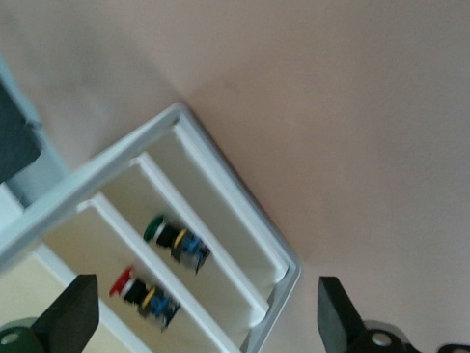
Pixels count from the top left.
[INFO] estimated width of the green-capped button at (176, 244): 3.5cm
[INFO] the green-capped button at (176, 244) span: 8.0cm
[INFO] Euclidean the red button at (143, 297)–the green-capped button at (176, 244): 6.7cm
